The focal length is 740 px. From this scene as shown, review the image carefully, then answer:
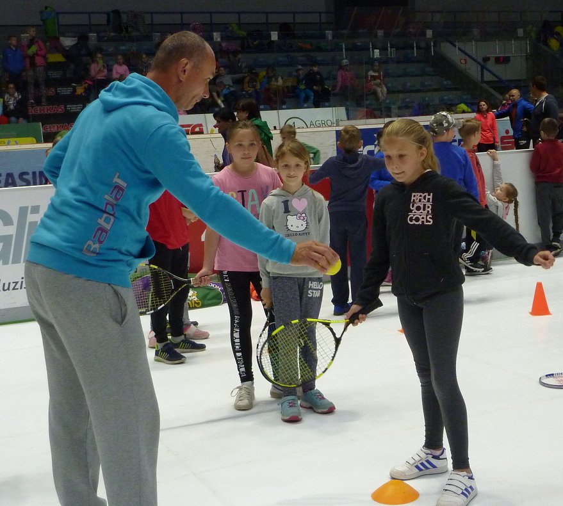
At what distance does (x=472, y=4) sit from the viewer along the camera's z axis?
24578mm

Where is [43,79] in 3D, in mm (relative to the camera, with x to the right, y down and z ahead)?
(-5292, -3858, 16406)

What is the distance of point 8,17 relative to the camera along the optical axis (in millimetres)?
20297

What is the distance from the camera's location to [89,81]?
55.0ft

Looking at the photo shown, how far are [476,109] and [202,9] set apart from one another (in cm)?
928

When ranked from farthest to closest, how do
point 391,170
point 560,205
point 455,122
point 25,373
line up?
point 560,205, point 455,122, point 25,373, point 391,170

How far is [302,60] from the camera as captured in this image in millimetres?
18250

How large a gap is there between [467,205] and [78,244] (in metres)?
1.62

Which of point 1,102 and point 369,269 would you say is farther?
point 1,102

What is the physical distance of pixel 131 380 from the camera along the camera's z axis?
232 cm

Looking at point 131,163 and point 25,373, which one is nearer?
point 131,163

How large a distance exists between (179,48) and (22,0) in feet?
66.2

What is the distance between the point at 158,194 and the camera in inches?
96.4

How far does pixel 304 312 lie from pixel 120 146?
2.33 metres

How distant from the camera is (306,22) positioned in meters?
23.5

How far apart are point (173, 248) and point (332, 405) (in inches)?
75.4

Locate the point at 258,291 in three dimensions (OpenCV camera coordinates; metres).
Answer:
(-0.15, 0.24, 4.70)

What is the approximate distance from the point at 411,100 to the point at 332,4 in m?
10.1

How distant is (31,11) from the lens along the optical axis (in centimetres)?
2045

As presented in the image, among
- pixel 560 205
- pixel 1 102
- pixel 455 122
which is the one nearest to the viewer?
pixel 455 122

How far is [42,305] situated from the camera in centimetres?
239

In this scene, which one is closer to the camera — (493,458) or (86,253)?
(86,253)

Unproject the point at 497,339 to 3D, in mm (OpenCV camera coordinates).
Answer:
(1699, 676, 5781)
